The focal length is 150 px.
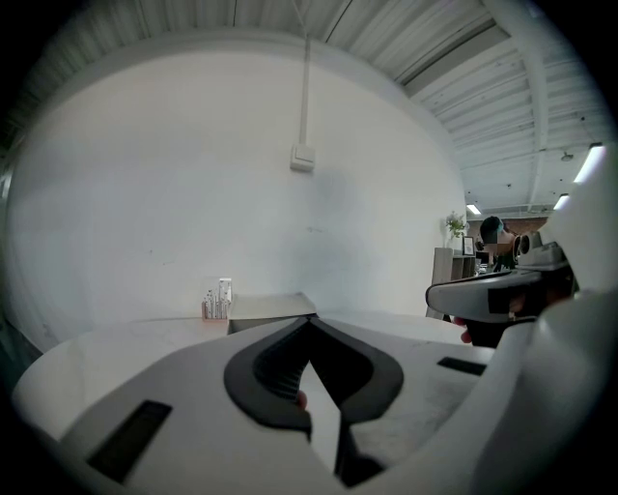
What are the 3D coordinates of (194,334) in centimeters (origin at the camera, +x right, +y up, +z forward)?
(-32.7, -24.6, 32.6)

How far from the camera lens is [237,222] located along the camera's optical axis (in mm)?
438

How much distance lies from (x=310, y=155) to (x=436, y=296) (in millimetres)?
526

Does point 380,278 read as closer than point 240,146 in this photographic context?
No

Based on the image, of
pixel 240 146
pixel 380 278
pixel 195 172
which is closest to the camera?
pixel 195 172

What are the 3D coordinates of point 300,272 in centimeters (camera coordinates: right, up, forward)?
(-2.4, -8.2, 51.7)

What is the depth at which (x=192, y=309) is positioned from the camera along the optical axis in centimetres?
39.5

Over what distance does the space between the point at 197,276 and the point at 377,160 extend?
900 millimetres

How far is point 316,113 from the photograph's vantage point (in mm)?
501

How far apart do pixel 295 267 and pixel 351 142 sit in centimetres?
60.4

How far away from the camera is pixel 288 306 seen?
0.411 meters

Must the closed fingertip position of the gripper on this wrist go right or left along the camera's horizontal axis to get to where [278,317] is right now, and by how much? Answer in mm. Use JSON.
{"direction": "left", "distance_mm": 84}

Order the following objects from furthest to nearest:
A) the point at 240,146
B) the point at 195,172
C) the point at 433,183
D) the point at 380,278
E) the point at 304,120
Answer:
the point at 433,183 → the point at 380,278 → the point at 304,120 → the point at 240,146 → the point at 195,172

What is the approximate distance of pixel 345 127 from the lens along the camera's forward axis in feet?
1.806

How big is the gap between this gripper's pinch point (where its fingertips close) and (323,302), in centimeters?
47.4

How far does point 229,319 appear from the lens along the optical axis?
0.314 metres

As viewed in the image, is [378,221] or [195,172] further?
[378,221]

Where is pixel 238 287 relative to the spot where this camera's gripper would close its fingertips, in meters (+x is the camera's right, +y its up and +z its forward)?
(-0.237, -0.073, 0.337)

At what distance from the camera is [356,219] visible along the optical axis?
0.587m

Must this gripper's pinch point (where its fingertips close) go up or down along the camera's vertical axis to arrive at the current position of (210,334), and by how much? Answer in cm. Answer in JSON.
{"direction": "down", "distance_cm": 19.1}

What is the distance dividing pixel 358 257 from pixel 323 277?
0.178m

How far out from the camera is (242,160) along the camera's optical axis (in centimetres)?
42.7

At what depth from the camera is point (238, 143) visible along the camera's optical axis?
0.416 m

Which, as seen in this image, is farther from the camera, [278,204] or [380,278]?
[380,278]

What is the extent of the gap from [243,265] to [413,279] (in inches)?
35.64

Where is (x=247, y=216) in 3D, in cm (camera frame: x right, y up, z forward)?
(-19.4, 10.7, 44.8)

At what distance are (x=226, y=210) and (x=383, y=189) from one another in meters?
0.683
